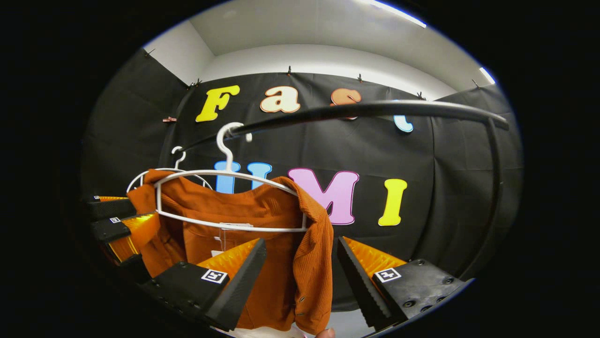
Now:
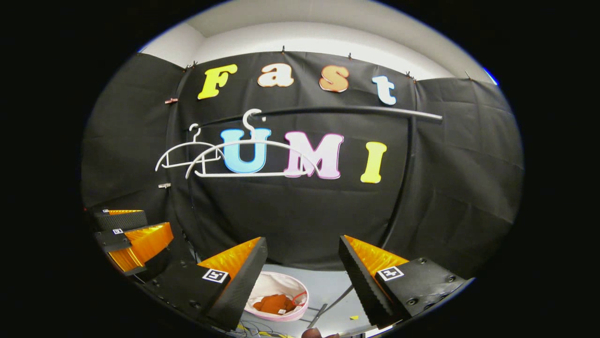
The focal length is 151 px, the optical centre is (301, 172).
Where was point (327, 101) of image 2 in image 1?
[338, 130]
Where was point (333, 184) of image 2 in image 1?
[345, 230]
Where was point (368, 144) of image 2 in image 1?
[387, 182]
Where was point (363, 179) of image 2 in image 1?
[380, 222]
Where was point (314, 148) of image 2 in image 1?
[323, 189]
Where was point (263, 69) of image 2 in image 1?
[267, 92]
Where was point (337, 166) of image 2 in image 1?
[351, 210]
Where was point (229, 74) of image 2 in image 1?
[231, 96]
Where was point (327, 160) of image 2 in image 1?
[339, 203]
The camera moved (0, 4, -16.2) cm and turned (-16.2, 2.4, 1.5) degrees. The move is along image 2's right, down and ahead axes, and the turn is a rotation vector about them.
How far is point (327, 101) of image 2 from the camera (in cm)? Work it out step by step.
Same point in image 1: (338, 130)
Lens distortion: too large to triangulate
Estimated depth ≈ 83.4 cm
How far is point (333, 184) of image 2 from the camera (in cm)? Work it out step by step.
Same point in image 1: (345, 230)
Lens distortion: too large to triangulate
Estimated depth ≈ 92.8 cm
